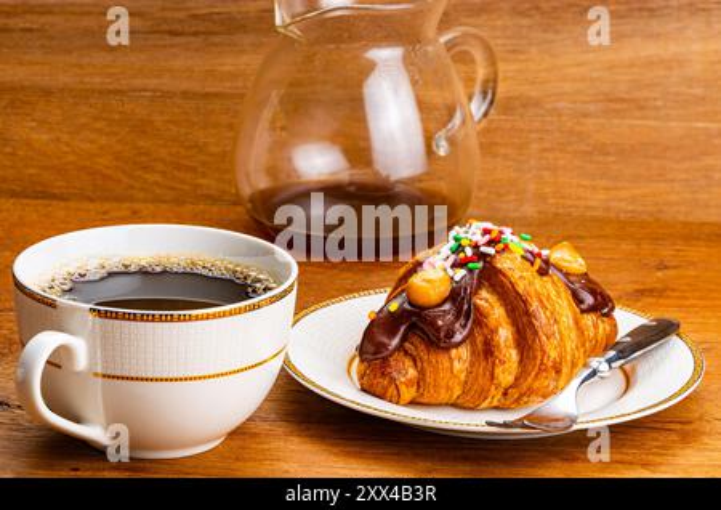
(1) Before I do anything, I need to know how wide the croissant is.
[1] 45mm
[2] 202mm
[3] 96mm
Solution: 3
(2) open gripper how much for the white coffee cup?
[1] 90mm
[2] 152mm
[3] 32mm
[4] 54mm
Solution: 1
(3) What is the true length of the white ceramic plate, not its size in pixels?
[1] 58mm
[2] 155mm
[3] 95mm
[4] 252mm
Solution: 2
